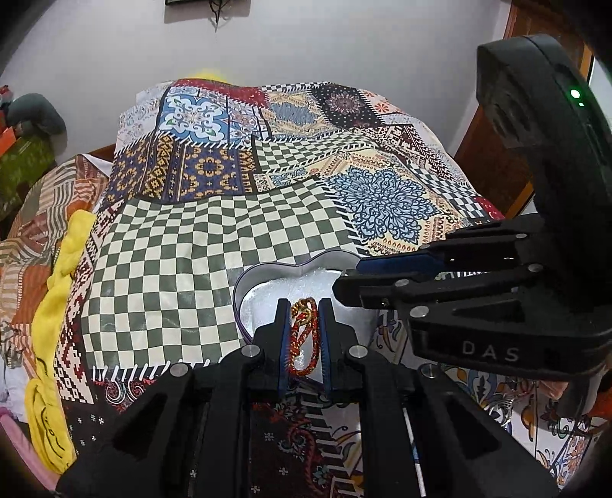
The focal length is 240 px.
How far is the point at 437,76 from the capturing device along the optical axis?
117.6 centimetres

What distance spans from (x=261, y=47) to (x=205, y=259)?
121.7 centimetres

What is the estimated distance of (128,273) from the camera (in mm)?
155

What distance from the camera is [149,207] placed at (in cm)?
22.6

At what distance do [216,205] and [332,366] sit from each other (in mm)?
218

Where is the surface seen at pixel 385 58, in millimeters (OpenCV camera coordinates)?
(481, -1154, 1034)

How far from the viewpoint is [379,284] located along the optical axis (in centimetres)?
11.8

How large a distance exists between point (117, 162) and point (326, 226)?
0.362 metres

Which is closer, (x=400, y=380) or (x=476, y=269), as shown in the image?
(x=400, y=380)

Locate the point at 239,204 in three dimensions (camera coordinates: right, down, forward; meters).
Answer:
(-0.077, -0.048, 0.259)

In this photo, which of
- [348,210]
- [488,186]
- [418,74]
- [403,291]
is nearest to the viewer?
[403,291]

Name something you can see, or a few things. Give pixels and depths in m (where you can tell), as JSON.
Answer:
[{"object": "heart-shaped tin", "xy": [264, 269], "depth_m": 0.169}, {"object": "wooden door", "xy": [497, 153], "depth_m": 1.281}, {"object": "patchwork bedspread", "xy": [214, 229], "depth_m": 0.216}, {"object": "yellow cloth", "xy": [54, 307]}]

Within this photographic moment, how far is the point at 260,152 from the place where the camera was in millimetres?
364

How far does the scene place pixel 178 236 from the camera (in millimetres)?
193

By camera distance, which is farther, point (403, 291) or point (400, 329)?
point (400, 329)

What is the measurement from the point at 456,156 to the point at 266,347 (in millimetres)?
2357

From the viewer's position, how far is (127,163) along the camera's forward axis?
0.273 m

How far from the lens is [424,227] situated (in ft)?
0.755
